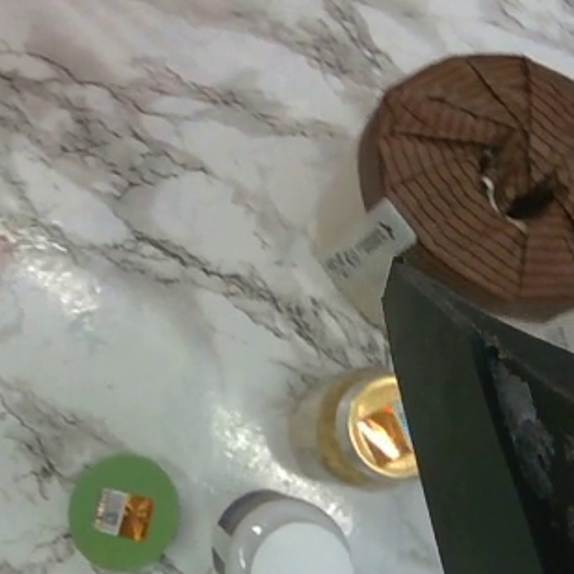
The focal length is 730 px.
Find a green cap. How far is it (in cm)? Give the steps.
Location: (123, 496)
Opposite edges: (124, 456), (124, 571)
Apparent span = 571 - 456 = 115 px
True span ~ 4.8 cm
Depth = focal length * true span / apparent span = 730 * 4.8 / 115 = 30.5 cm
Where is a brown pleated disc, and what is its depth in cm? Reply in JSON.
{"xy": [537, 244], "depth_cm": 28.1}
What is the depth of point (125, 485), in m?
0.328
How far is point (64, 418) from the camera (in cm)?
35.2
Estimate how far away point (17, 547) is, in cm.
33.2
